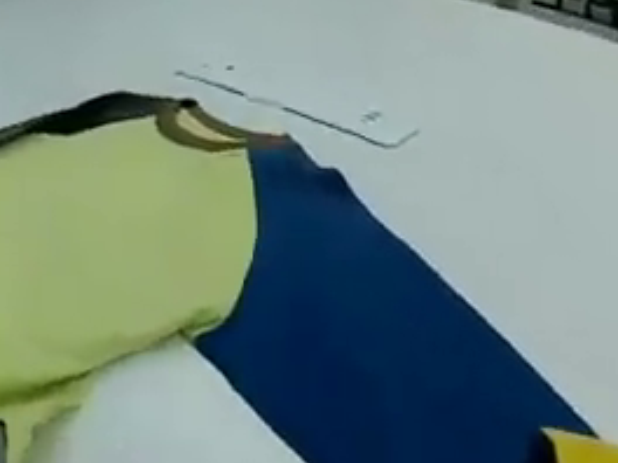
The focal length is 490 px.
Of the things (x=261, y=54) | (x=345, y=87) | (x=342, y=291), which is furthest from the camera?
(x=261, y=54)

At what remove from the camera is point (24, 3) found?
3.263 feet

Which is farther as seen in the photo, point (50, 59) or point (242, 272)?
point (50, 59)

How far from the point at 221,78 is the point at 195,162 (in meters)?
0.197

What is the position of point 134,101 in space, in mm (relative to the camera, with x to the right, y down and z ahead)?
(-177, -132, 468)

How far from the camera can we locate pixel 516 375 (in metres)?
0.239

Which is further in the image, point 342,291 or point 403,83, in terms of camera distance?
point 403,83

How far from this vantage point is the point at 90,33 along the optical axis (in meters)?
0.705

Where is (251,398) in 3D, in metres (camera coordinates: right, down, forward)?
(-0.027, 0.082, 0.230)

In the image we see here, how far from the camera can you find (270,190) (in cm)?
35.3

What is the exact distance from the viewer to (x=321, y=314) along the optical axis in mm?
270

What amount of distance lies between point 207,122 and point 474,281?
274 millimetres

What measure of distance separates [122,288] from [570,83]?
0.576 meters

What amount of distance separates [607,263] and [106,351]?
325 mm

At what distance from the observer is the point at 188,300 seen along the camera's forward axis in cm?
26.5

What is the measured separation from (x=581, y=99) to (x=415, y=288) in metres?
0.400

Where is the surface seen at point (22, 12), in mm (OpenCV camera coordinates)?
(-646, -496, 902)

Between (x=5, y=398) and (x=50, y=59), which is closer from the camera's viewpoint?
(x=5, y=398)

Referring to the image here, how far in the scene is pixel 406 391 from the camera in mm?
234

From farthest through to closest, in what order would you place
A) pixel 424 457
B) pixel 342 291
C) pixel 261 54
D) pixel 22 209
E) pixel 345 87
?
1. pixel 261 54
2. pixel 345 87
3. pixel 22 209
4. pixel 342 291
5. pixel 424 457

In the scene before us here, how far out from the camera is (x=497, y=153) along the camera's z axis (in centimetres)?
41.3

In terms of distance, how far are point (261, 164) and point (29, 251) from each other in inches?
7.22

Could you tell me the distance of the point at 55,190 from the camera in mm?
348
